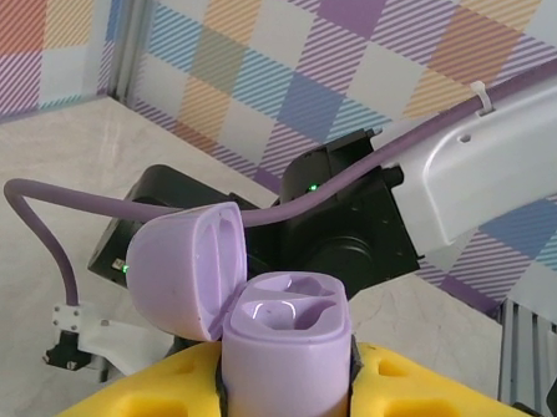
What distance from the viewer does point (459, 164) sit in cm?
23.1

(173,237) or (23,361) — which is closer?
(173,237)

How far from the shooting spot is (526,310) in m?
0.72

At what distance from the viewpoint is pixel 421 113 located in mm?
692

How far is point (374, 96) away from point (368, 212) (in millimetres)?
513

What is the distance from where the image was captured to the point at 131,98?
88.9 cm

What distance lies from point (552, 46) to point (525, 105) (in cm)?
45.5

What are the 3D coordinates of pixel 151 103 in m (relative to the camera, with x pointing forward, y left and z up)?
(0.885, 0.230, 0.190)

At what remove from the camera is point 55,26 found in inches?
27.50

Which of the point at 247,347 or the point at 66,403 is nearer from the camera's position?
the point at 247,347

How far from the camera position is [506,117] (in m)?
0.23

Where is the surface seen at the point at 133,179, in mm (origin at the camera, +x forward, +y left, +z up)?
(654, 193, 38)

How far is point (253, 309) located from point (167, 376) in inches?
0.66

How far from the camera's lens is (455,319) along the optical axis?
64.6cm

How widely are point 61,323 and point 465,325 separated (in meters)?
0.51

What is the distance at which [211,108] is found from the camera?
837mm

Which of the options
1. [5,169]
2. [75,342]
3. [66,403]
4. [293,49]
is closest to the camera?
[75,342]
